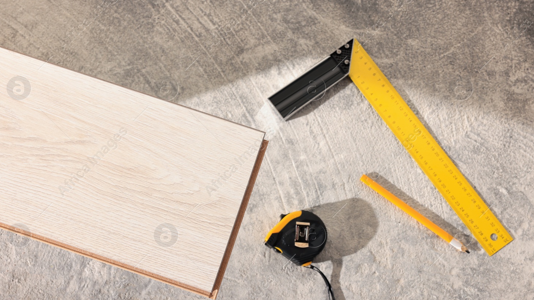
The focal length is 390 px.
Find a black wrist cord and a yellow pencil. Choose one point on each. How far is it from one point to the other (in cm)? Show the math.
Black wrist cord: pixel (332, 297), depth ≈ 55.7 cm
Yellow pencil: pixel (413, 214), depth ≈ 55.7 cm
Offset in the image plane ≈ 16.6 cm
Depth offset = 55.7 − 55.7 = 0.0 cm
Total distance = √(offset in the image plane² + depth offset²) = √(16.6² + 0.0²) = 16.6 cm
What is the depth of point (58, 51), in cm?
59.5
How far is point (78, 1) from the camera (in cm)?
60.0
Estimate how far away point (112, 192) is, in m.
0.365
